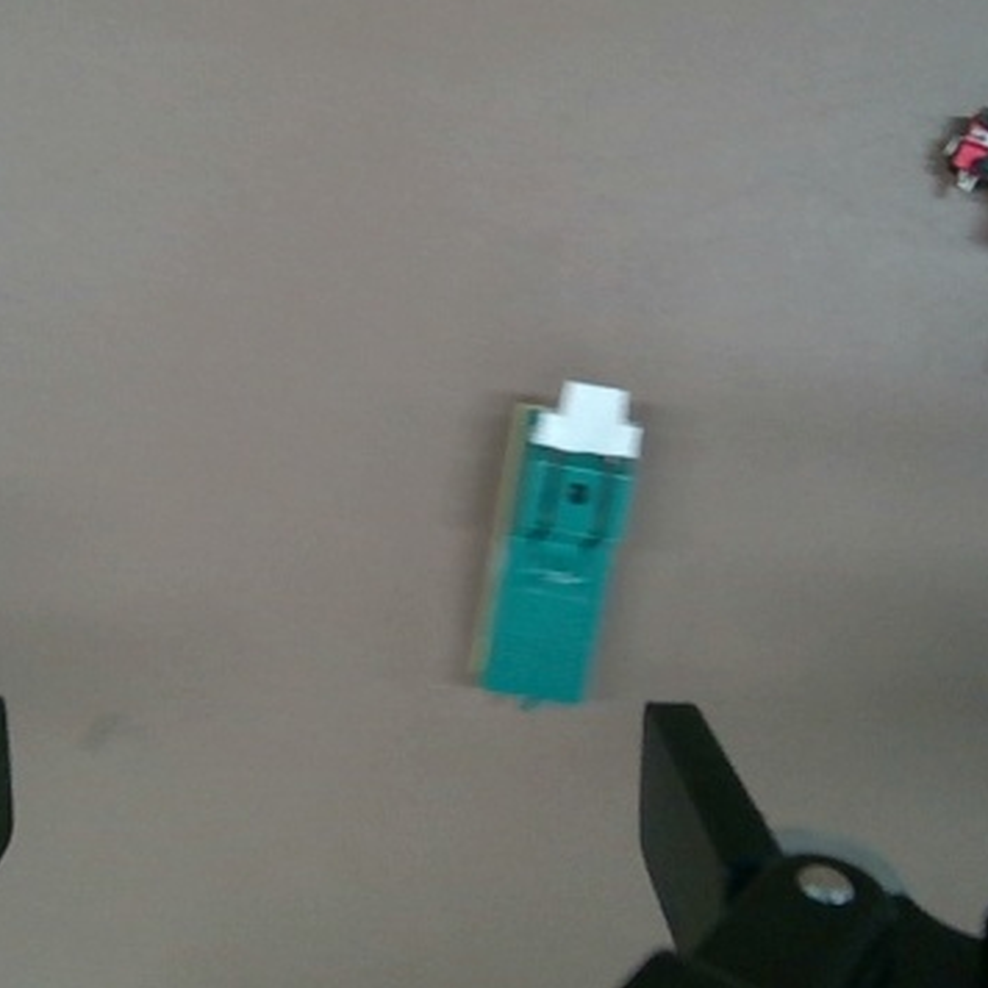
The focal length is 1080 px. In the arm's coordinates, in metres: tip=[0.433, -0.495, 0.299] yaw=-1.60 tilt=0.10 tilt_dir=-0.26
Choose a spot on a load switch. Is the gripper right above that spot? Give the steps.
Load switch: pixel (559, 550)
Going straight down, the gripper lands at: (354, 502)
Offset right in the picture ≈ 0.085 m
Offset up in the picture ≈ -0.018 m
Picture right, in the arm's axes = (cos(yaw), sin(yaw)) = (cos(-1.60), sin(-1.60)) = (-0.029, -1.000)
Picture up, in the arm's axes = (-sin(yaw), cos(yaw)) = (1.000, -0.029)
Move = offset right × picture right + offset up × picture up = 0.085 × (-0.029, -1.000) + (-0.018) × (1.000, -0.029) = (-0.020, -0.084) m
New position = tip + move = (0.433, -0.495) + (-0.020, -0.084) = (0.413, -0.579) m
Distance to move = √((-0.020)² + (-0.084)²) = 0.086 m
Lined up (within 0.02 m)? 0.086 ≥ 0.02, so no
